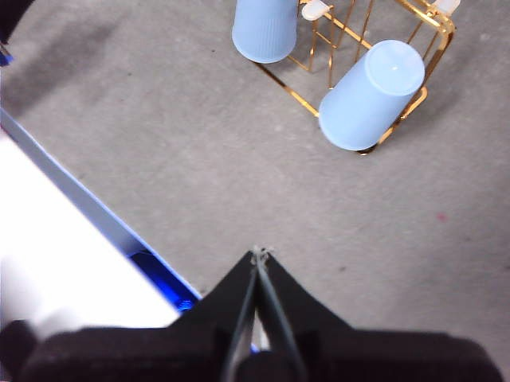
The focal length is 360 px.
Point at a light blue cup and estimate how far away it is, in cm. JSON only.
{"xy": [369, 99], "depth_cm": 33.3}
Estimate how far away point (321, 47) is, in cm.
50.5
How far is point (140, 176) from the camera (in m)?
0.460
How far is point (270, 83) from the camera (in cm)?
49.3
